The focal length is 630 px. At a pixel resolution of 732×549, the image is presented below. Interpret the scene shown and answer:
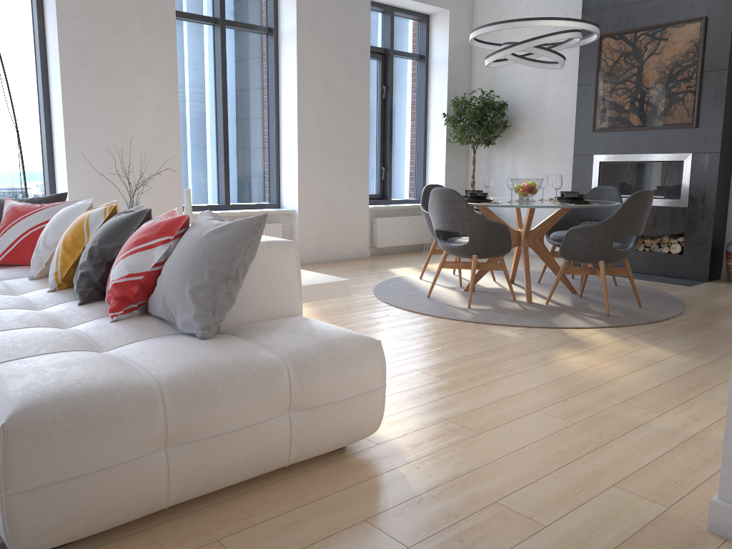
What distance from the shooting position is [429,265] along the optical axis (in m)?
6.93

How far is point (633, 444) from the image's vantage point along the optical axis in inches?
93.3

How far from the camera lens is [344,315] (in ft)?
14.7

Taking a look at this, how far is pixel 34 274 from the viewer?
128 inches

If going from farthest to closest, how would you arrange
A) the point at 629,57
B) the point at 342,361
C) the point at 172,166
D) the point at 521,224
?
the point at 629,57 → the point at 172,166 → the point at 521,224 → the point at 342,361

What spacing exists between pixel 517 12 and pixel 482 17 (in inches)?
21.6

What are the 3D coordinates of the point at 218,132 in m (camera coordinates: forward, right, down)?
(6.52, -1.52, -1.46)

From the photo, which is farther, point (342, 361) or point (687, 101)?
point (687, 101)

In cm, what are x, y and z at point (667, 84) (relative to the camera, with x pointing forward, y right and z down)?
(609, 289, -182)

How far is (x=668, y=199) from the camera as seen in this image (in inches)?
244

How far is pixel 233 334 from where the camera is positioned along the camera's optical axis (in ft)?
7.51

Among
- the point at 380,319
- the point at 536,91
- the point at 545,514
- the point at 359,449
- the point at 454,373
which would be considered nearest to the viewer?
the point at 545,514

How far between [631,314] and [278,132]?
412 centimetres

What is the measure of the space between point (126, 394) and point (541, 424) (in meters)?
1.62

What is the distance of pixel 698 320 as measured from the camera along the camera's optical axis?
4404 millimetres

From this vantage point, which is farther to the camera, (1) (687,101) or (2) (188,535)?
(1) (687,101)

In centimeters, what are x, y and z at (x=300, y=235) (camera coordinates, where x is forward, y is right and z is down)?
(682, -70, -42)

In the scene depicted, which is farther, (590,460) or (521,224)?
(521,224)

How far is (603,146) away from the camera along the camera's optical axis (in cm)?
665

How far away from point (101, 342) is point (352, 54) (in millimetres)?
5524

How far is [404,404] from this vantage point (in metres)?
2.75

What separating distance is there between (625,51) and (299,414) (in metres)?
5.81

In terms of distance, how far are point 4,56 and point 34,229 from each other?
2.37 meters
